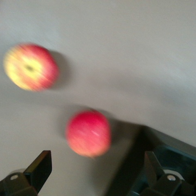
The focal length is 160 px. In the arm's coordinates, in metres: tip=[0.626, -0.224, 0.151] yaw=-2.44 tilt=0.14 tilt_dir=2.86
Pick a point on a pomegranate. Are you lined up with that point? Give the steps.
Pomegranate: at (88, 133)
Where the gripper would land: (96, 128)
Offset right in the image: about -0.014 m
Offset up in the image: about -0.007 m
Image right, in the arm's axes = (cos(yaw), sin(yaw)) = (cos(-2.44), sin(-2.44)) = (-0.764, -0.645)
Image up, in the arm's axes = (-sin(yaw), cos(yaw)) = (0.645, -0.764)
Move = offset right * image right + offset up * image up = -0.014 * (-0.764, -0.645) + (-0.007) * (0.645, -0.764) = (0.006, 0.014) m
Target = tip + move = (0.626, -0.224) + (0.006, 0.014) = (0.632, -0.210) m
Length of the move = sqrt(0.006^2 + 0.014^2) = 0.015 m
Lined up (within 0.02 m)? 0.015 < 0.02, so yes
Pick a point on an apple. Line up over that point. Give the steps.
Apple: at (31, 67)
Where the gripper would land: (96, 128)
Offset right in the image: about -0.092 m
Offset up in the image: about 0.095 m
Image right, in the arm's axes = (cos(yaw), sin(yaw)) = (cos(-2.44), sin(-2.44)) = (-0.764, -0.645)
Image up, in the arm's axes = (-sin(yaw), cos(yaw)) = (0.645, -0.764)
Move = offset right * image right + offset up * image up = -0.092 * (-0.764, -0.645) + 0.095 * (0.645, -0.764) = (0.132, -0.013) m
Target = tip + move = (0.626, -0.224) + (0.132, -0.013) = (0.758, -0.237) m
Length of the move = sqrt(0.132^2 + (-0.013)^2) = 0.133 m
Already lined up (within 0.02 m)? 0.133 >= 0.02, so no
